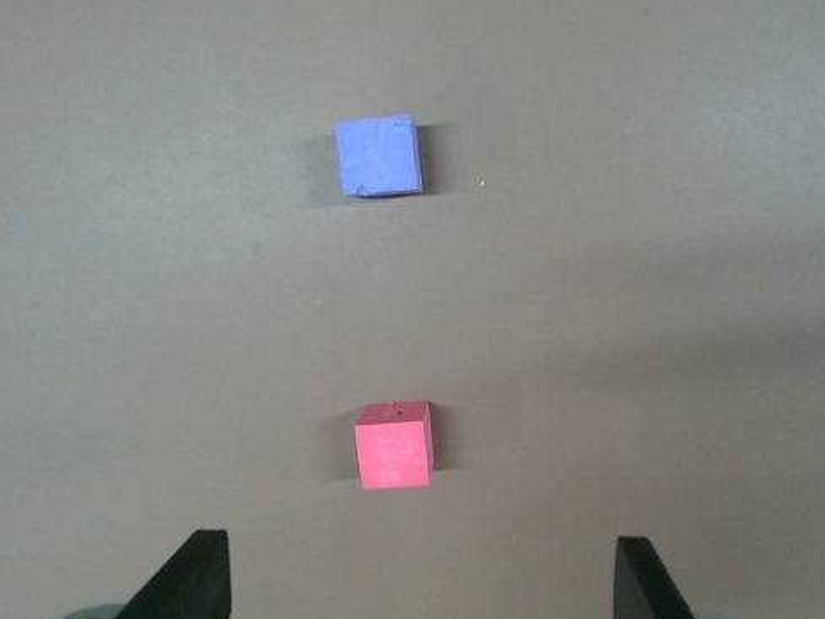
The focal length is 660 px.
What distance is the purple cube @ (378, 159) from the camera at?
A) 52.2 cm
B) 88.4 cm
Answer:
A) 52.2 cm
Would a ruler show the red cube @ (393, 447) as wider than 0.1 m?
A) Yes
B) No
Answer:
B) No
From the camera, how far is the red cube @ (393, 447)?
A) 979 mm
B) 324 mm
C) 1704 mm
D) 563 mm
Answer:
D) 563 mm
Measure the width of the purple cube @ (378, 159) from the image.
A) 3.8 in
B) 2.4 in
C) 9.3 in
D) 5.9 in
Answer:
B) 2.4 in
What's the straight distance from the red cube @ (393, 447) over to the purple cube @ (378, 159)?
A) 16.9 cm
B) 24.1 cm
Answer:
B) 24.1 cm
